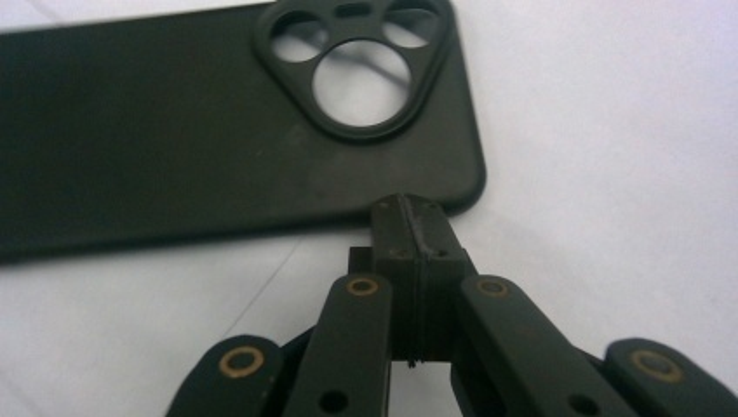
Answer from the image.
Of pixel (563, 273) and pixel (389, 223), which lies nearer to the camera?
pixel (389, 223)
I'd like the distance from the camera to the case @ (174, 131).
around 116 mm
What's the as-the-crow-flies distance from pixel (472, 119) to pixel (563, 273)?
around 55 mm
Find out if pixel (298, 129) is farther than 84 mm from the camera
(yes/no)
yes
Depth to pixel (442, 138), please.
around 118 mm
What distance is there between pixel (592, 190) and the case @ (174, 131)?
around 131 mm
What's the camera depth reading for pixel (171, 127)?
around 117 mm
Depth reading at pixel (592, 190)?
around 118 mm
